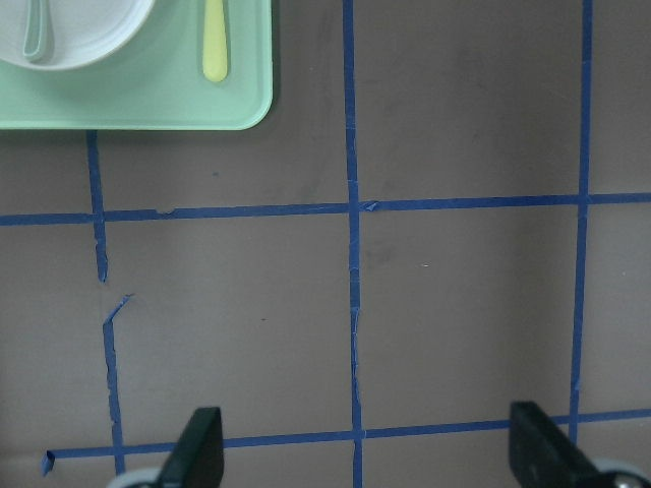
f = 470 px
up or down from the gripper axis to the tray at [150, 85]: up
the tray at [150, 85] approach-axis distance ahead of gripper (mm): 296
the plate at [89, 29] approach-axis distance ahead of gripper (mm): 289
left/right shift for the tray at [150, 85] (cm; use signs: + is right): -17.9
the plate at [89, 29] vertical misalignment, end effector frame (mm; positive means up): 225
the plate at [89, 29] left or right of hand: left
